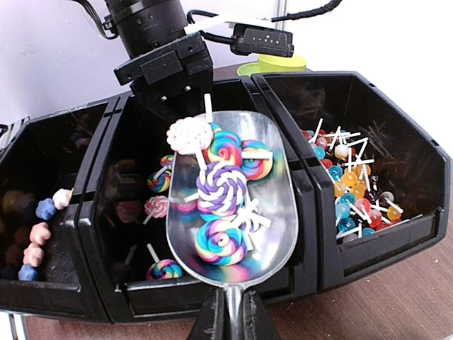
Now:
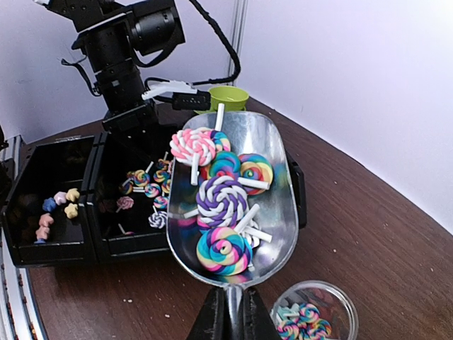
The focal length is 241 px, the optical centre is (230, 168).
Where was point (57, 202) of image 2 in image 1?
[57, 206]
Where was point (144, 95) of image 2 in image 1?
[187, 28]
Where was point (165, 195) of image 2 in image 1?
hidden
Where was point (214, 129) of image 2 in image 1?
moved
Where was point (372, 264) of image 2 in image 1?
out of view
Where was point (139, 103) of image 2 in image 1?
[179, 34]
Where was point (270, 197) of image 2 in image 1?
moved
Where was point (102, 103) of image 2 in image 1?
hidden
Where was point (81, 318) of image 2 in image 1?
out of view
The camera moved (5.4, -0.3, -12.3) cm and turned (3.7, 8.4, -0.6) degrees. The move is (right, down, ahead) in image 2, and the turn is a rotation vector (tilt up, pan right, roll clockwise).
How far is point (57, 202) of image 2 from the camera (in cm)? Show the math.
In image 1: (57, 206)
Lens distortion: too large to triangulate
Depth by eye ≈ 28.9 cm
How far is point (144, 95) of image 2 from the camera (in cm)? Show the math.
In image 1: (187, 28)
Lens distortion: too large to triangulate
Depth by eye ≈ 27.9 cm
